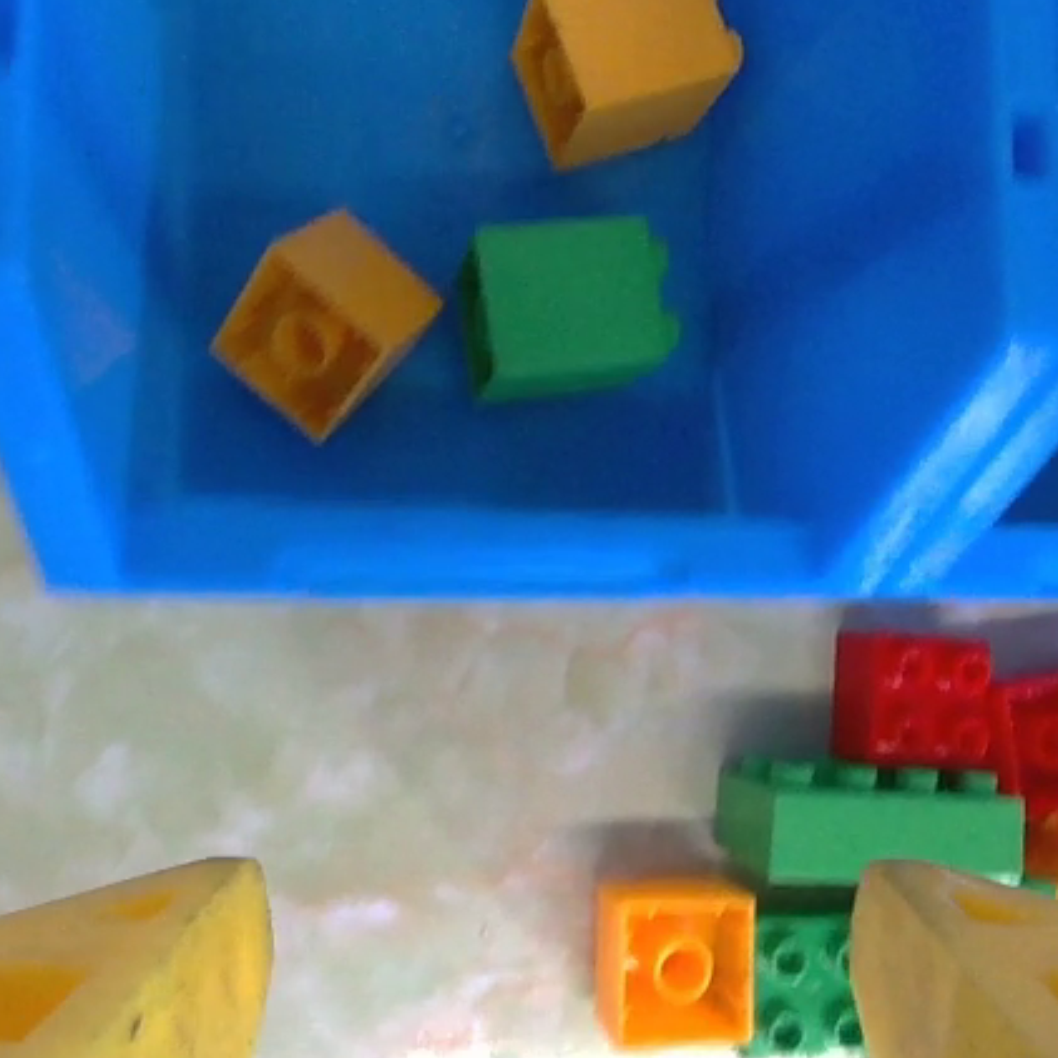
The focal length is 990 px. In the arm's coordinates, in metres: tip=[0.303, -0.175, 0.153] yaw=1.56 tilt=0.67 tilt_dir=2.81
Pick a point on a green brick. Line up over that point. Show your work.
Green brick: at (564, 310)
Going straight down, the gripper lands at: (414, 732)
Error right in the picture: about 0.025 m
Error up in the picture: about 0.091 m
Picture right, in the arm's axes = (cos(yaw), sin(yaw)) = (cos(1.56), sin(1.56)) = (0.011, 1.000)
Picture up, in the arm's axes = (-sin(yaw), cos(yaw)) = (-1.000, 0.011)
Move = error right * picture right + error up * picture up = 0.025 * (0.011, 1.000) + 0.091 * (-1.000, 0.011) = (-0.091, 0.026) m
Target = tip + move = (0.303, -0.175) + (-0.091, 0.026) = (0.212, -0.149) m
Distance to move = sqrt((-0.091)^2 + 0.026^2) = 0.095 m
Already lined up (within 0.02 m)? 0.095 >= 0.02, so no
